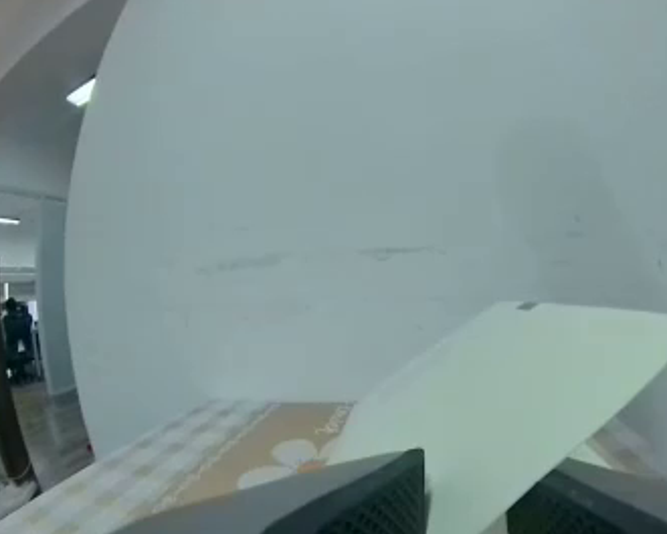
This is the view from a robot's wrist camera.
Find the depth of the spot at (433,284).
Approximately 53.1 centimeters.
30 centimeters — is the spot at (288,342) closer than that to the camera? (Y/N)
N.
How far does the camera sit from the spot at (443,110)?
Approximately 54.8 centimeters.
